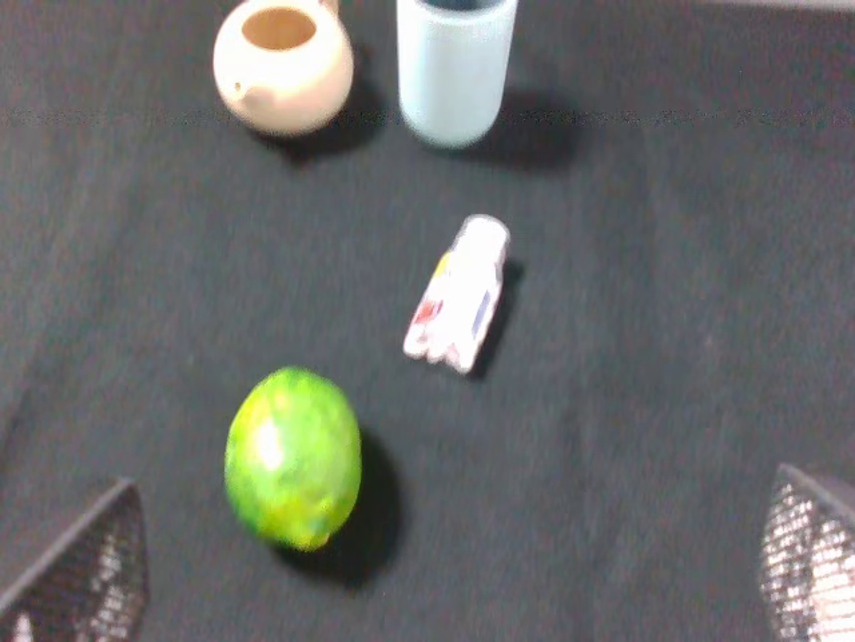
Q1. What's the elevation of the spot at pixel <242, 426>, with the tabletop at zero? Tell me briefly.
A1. The spot at pixel <242, 426> is 0.049 meters above the tabletop.

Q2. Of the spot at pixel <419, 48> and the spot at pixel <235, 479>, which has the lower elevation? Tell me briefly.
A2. The one that's lower is the spot at pixel <235, 479>.

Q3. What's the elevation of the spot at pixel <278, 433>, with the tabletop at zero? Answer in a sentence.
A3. Relative to the tabletop, the height of the spot at pixel <278, 433> is 0.058 meters.

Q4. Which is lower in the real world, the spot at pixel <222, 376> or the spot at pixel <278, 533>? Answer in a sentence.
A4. Of the spot at pixel <222, 376> and the spot at pixel <278, 533>, the spot at pixel <222, 376> is lower.

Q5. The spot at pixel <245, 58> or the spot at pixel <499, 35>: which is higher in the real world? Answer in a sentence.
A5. Of the spot at pixel <245, 58> and the spot at pixel <499, 35>, the spot at pixel <499, 35> is higher.

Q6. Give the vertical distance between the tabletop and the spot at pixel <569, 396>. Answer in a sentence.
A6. Relative to the tabletop, the height of the spot at pixel <569, 396> is 0.000 meters.

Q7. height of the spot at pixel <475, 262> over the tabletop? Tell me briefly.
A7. The spot at pixel <475, 262> is 0.033 meters above the tabletop.

